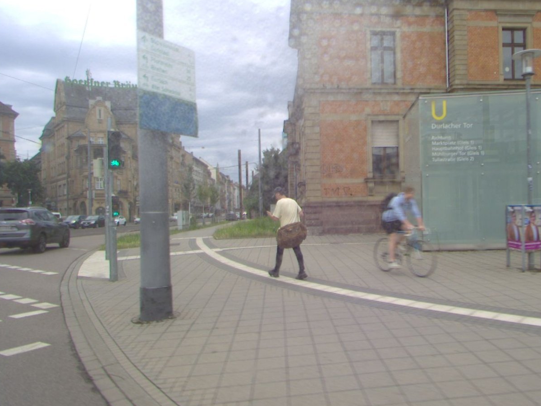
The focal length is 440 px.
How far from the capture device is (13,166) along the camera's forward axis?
58823 mm

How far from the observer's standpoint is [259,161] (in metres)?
65.4

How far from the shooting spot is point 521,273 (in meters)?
7.96

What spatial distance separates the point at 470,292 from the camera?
6.51 metres

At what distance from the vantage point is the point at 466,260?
32.6 ft

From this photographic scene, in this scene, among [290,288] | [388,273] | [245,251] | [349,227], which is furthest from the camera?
[349,227]

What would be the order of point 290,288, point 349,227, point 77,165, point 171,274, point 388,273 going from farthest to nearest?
point 77,165
point 349,227
point 388,273
point 290,288
point 171,274

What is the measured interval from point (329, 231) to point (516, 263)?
11589mm

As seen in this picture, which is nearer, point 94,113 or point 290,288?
point 290,288

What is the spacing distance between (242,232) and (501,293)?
15431 mm

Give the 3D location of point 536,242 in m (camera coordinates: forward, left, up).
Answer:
(8.15, -5.20, -0.75)

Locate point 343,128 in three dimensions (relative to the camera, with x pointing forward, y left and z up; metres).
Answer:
(20.65, -3.48, 3.37)

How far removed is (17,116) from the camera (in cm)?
6887

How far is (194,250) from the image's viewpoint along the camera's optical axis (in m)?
15.6

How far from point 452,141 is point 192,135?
7.94 m

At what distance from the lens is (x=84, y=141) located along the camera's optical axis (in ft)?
263

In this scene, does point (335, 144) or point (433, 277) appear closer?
point (433, 277)

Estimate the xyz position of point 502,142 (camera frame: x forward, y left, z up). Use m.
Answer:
(11.53, -6.37, 1.61)

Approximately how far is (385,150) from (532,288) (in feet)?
48.9

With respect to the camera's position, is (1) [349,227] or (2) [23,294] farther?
(1) [349,227]

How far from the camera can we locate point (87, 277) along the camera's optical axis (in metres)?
10.8

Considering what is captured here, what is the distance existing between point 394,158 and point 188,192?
21.9 metres

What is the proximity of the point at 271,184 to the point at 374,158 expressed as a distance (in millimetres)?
40393
